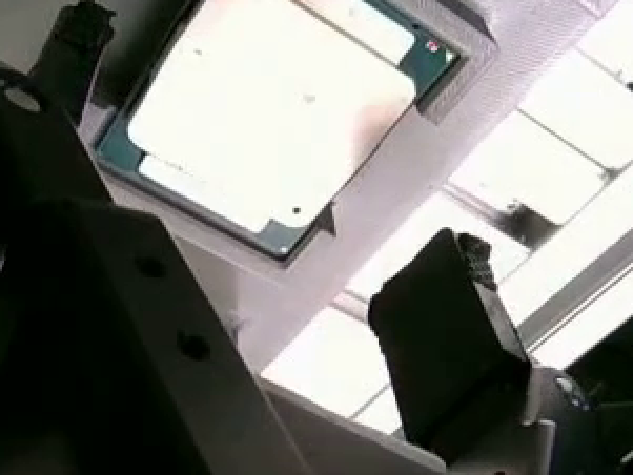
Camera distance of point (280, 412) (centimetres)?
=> 9.1 centimetres
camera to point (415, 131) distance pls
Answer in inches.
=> 7.0 inches
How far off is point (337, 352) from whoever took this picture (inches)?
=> 8.9 inches
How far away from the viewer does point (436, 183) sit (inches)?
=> 7.5 inches
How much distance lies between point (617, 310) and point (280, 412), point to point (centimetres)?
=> 15.2 centimetres
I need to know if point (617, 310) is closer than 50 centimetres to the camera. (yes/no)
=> yes
